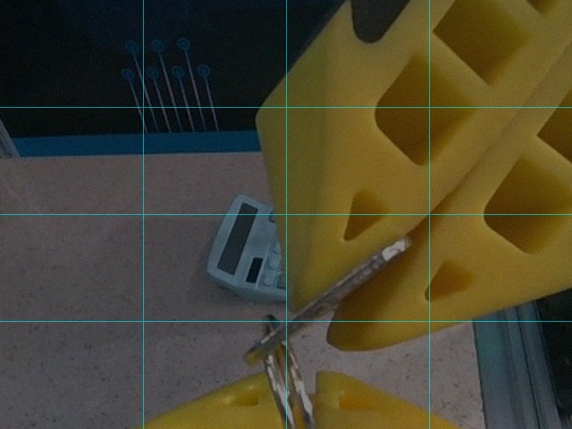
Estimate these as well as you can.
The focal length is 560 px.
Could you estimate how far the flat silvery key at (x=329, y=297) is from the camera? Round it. roughly 7 centimeters
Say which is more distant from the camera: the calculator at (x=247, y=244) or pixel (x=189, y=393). the calculator at (x=247, y=244)
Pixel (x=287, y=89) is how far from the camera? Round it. roughly 8 centimeters
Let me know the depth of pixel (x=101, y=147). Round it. roughly 84 centimeters
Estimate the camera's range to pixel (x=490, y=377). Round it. roughly 46 centimeters
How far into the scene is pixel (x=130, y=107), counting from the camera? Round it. roughly 81 centimeters
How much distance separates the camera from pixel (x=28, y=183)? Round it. roughly 76 centimeters
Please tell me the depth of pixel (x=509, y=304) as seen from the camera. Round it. roughly 7 centimeters
